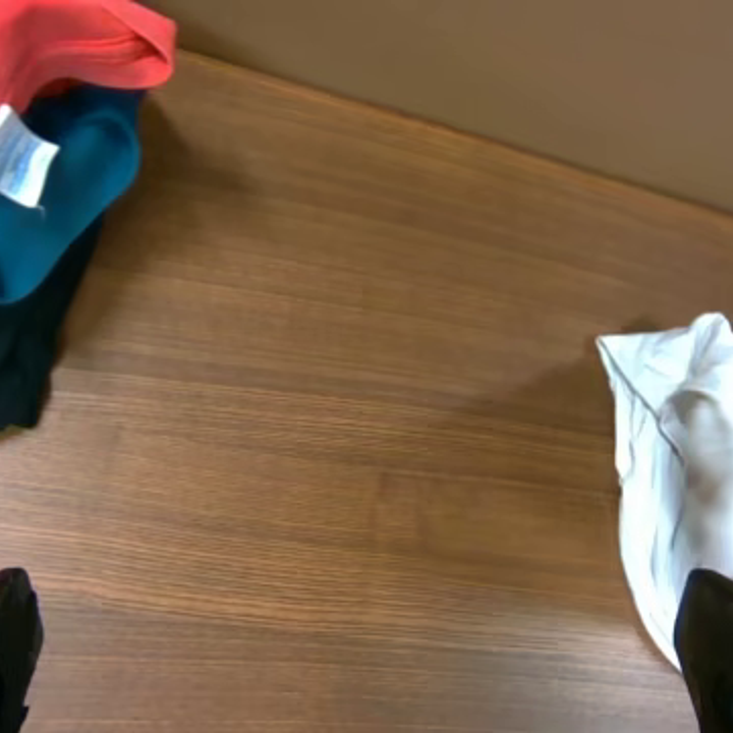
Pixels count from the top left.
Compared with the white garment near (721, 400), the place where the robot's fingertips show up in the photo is lower.
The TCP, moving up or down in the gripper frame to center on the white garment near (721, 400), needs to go 13 cm down.
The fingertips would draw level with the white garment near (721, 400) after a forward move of 29 cm.
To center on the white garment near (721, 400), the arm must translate right.
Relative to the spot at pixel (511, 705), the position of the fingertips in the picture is higher.
